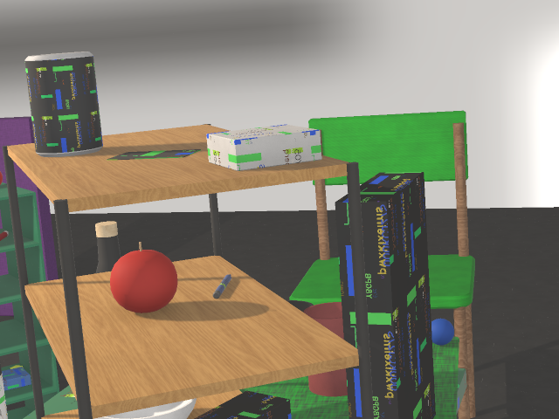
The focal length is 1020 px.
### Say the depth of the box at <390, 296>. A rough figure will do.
about 1059 mm

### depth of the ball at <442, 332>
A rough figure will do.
about 1502 mm

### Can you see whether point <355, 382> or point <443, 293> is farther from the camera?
point <443, 293>

